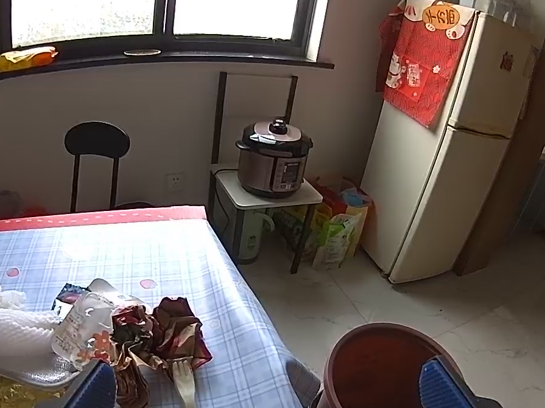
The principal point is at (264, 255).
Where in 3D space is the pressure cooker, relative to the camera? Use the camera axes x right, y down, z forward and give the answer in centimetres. (3.9, -38.3, 134.9)
